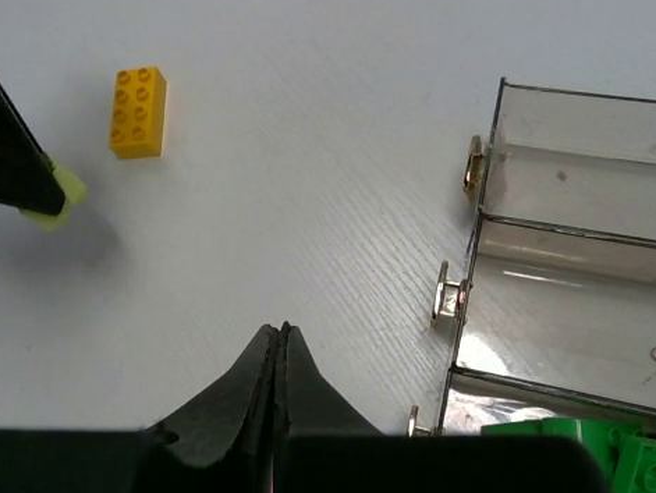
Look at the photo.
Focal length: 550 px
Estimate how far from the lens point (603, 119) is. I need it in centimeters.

Around 31.3 cm.

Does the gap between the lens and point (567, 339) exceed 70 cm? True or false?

False.

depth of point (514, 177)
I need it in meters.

Around 0.350 m.

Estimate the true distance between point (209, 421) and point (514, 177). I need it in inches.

Around 12.2 in.

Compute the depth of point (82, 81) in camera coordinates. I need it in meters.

Around 0.431 m.

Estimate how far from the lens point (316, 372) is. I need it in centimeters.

Around 10.8 cm.

